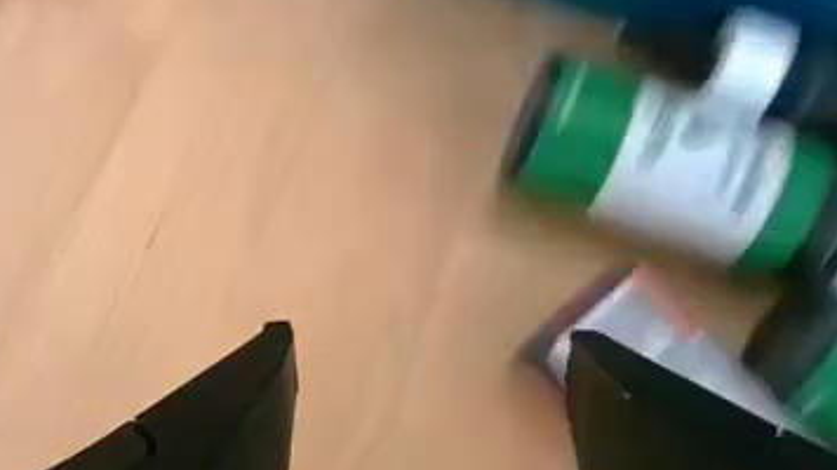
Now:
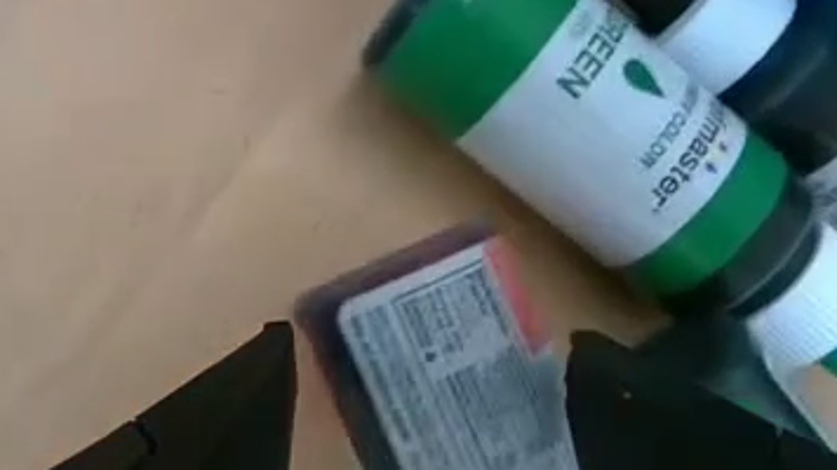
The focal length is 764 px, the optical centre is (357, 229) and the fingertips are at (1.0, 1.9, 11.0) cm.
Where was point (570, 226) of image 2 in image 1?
[685, 247]
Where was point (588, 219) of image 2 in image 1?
[695, 239]
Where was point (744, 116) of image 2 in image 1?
[789, 120]
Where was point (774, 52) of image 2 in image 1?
[793, 72]
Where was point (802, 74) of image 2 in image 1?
[819, 81]
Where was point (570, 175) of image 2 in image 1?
[677, 208]
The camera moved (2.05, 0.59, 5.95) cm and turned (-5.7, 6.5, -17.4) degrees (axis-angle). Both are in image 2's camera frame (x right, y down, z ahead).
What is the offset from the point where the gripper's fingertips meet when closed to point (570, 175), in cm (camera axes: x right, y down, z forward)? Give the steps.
In image 1: (677, 208)
Lens distortion: small
Without the rotation = (677, 208) rotated by (5.7, -6.5, 17.4) degrees = (584, 216)
Shift in y = 216 - 175 = 41 px
Pixels from centre = 216 - 229 = -13 px
Depth = (focal length * move down - pixels from centre * move ahead) / shift = (764 * 0.59 - (-13) * 5.95) / 41 = (450.76 - (-77.35)) / 41 = 528.11 / 41 = 12.9 cm
Right of the camera = (x - centre x) * depth / focal length = (570 - 357) * 12.9 / 764 = 3.6 cm
Down from the camera = (y - centre y) * depth / focal length = (175 - 229) * 12.9 / 764 = -0.9 cm
Offset = (right, down, depth) - fingertips = (3.6, -0.9, 12.9) - (1.0, 1.9, 11.0) = (2.6, -2.8, 1.9) cm
If I closed now, would that point be between the fingertips? no
